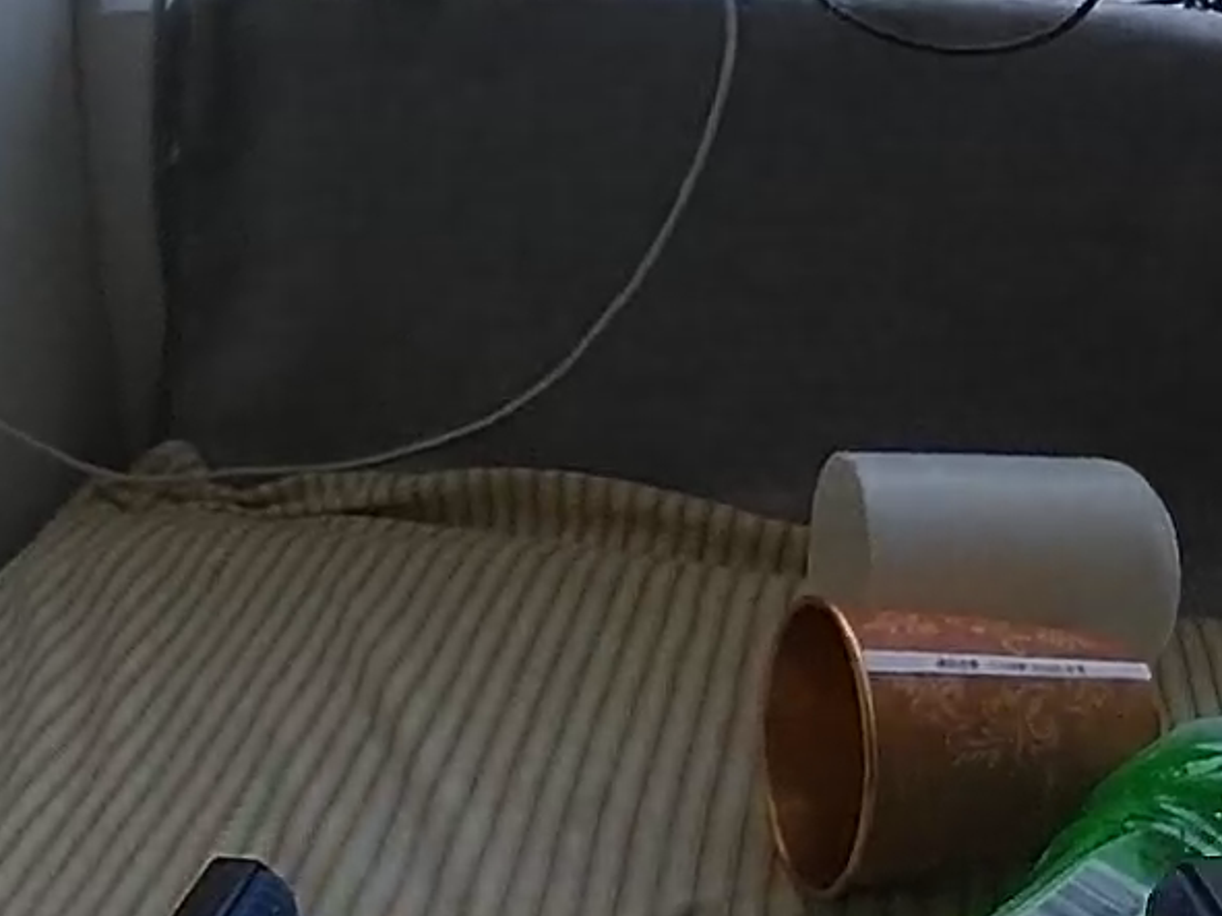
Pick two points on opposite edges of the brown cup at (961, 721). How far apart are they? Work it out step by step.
True span ≈ 5.8 cm
Edges: (944, 869), (974, 617)
Span in the image = √((974 - 944)² + (869 - 617)²) = 254 px
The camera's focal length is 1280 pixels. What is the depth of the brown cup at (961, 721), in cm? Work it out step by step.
Depth = focal length · true span / span in the image = 1280 · 5.8 / 254 = 29.2 cm
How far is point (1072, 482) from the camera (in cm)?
35.2
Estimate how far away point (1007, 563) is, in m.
0.333
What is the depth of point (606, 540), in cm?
47.1
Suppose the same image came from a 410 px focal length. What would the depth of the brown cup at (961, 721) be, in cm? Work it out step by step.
Depth = focal length · true span / span in the image = 410 · 5.8 / 254 = 9.4 cm
